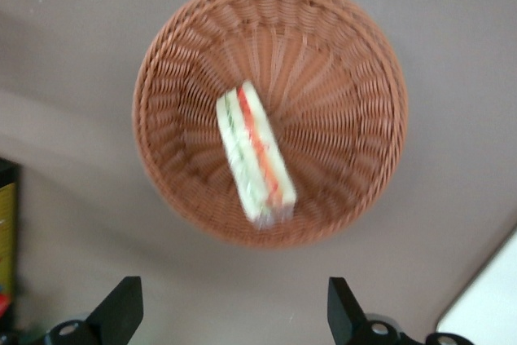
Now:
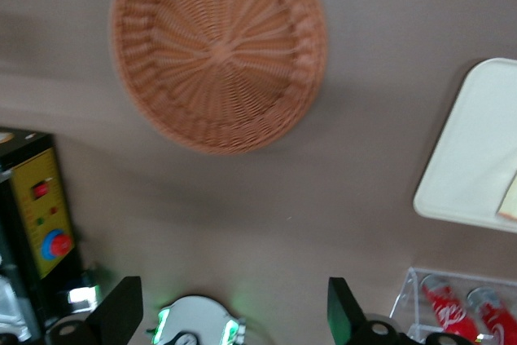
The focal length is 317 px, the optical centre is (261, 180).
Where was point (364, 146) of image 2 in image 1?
[401, 262]
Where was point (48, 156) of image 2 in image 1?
[7, 193]
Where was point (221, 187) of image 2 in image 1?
[221, 272]
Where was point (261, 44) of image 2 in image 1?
[319, 130]
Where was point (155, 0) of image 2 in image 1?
[203, 49]
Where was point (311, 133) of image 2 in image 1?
[345, 236]
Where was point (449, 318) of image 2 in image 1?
out of view
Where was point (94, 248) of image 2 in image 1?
[36, 306]
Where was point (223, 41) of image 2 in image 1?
[274, 115]
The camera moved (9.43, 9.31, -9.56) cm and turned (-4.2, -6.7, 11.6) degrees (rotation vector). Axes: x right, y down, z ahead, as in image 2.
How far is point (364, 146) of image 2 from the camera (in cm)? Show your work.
Same point in image 1: (401, 262)
Lens distortion: small
Without the rotation = (401, 262) rotated by (4.2, 6.7, -11.6) degrees = (458, 207)
Parallax in x = 458 − 364 = 94 px
Pixels from centre = 458 − 261 = 197 px
Depth = (focal length × move right − pixels from centre × move ahead) ÷ parallax = (317 × 9.43 − 197 × (-9.56)) ÷ 94 = (2989.31 − (-1883.32)) ÷ 94 = 4872.63 ÷ 94 = 51.8 cm
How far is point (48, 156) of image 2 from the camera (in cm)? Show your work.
Same point in image 1: (7, 193)
Lens distortion: small
Without the rotation = (7, 193) rotated by (4.2, 6.7, -11.6) degrees = (69, 213)
Parallax in y = 213 − 156 = 57 px
Pixels from centre = 213 − 180 = 33 px
Depth = (focal length × move down − pixels from centre × move ahead) ÷ parallax = (317 × 9.31 − 33 × (-9.56)) ÷ 57 = (2951.27 − (-315.48)) ÷ 57 = 3266.75 ÷ 57 = 57.3 cm
